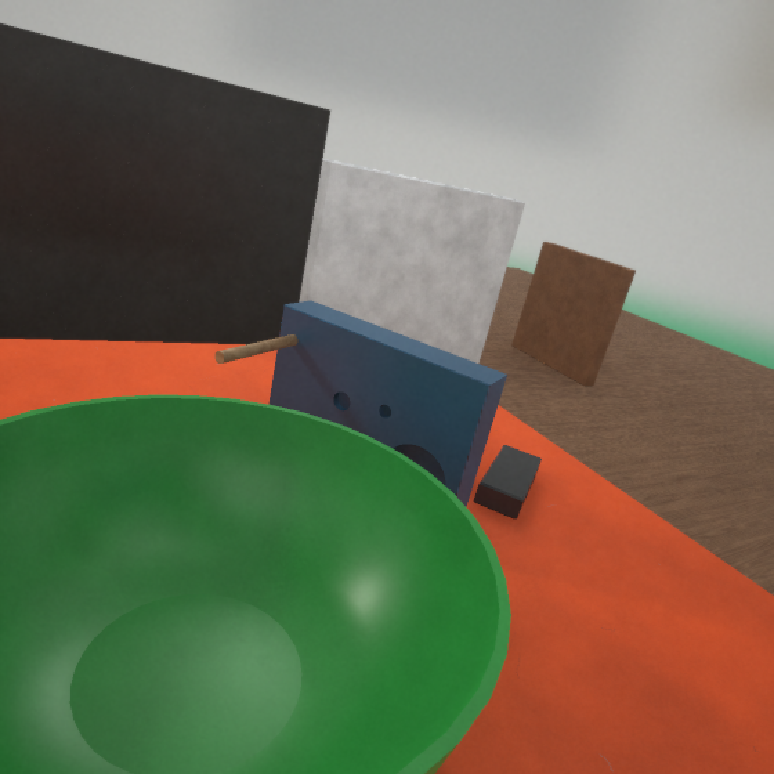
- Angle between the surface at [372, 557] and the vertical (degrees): 36
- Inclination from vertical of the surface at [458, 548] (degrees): 12
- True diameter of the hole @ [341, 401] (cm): 0.9
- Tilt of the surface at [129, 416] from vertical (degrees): 12
